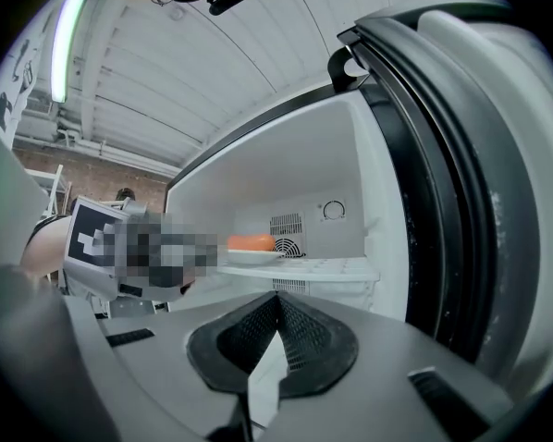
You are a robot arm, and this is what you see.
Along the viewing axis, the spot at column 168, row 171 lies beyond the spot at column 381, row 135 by 2.2m.
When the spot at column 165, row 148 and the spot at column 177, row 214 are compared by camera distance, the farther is the spot at column 165, row 148.
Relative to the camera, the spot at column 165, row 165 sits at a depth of 2.1m.
